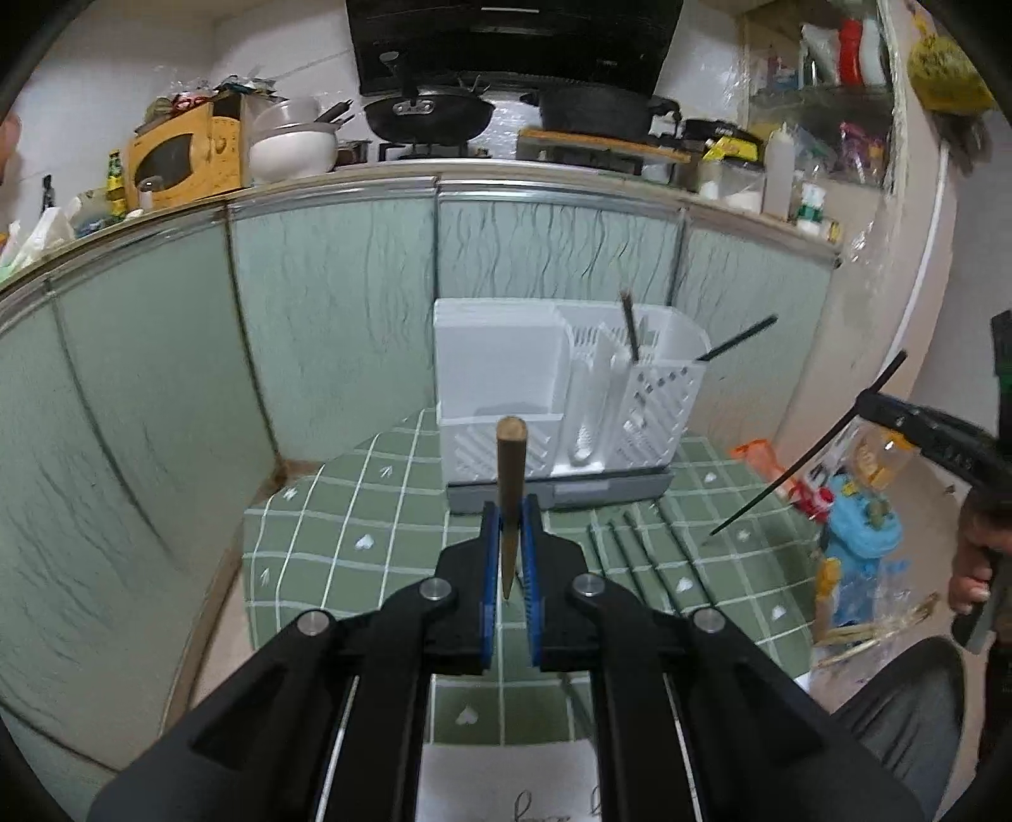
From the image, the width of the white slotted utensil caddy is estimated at 16.8 centimeters.
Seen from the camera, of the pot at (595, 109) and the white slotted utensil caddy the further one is the pot.
